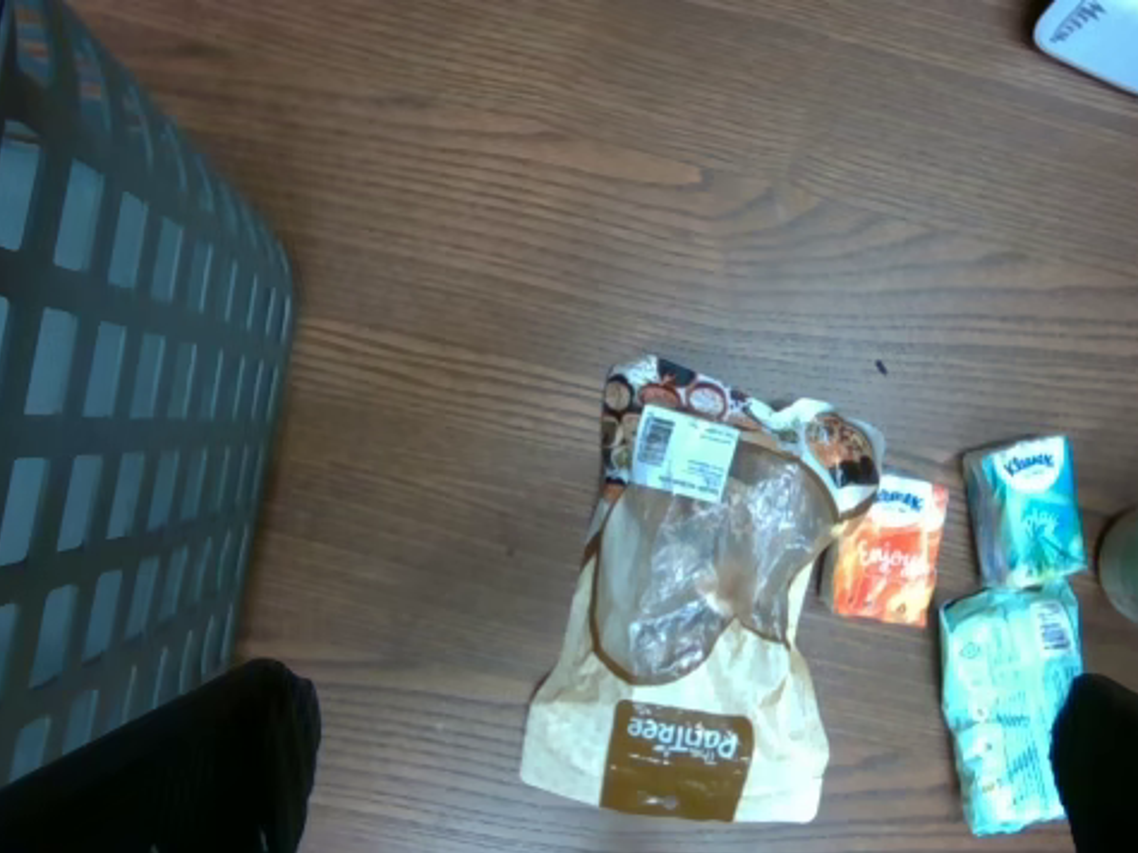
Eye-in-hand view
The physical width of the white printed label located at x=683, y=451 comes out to 0.048 m.
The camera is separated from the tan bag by 0.375 m.
